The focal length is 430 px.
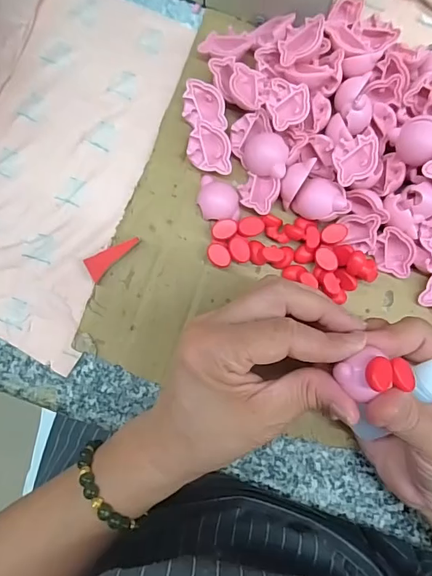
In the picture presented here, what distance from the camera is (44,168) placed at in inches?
11.60

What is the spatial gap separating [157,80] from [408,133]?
0.177m

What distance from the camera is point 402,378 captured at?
208 millimetres

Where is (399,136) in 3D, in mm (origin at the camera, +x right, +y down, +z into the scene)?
(119, -98, 276)

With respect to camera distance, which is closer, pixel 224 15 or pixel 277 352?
pixel 277 352

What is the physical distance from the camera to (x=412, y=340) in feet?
0.745

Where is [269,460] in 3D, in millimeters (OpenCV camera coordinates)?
(35, 114, 282)

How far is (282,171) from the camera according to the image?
0.276 meters

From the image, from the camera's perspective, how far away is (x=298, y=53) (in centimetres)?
28.3

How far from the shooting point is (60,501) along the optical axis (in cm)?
23.9

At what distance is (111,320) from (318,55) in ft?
0.755

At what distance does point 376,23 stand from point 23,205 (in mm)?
280

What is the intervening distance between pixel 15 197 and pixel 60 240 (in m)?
0.044

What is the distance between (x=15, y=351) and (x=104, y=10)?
0.824ft

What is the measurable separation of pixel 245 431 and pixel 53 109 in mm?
252

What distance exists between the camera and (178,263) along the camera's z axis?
289 mm

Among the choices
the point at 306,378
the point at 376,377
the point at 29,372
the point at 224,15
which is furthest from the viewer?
the point at 224,15

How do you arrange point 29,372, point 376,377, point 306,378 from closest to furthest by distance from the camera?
point 376,377
point 306,378
point 29,372

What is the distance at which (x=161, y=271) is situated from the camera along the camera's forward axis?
288mm

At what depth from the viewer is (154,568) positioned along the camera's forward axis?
204mm

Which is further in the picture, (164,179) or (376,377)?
(164,179)

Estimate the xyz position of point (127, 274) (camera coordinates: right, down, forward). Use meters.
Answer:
(-0.059, -0.009, 0.286)

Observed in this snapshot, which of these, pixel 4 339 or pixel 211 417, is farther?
pixel 4 339
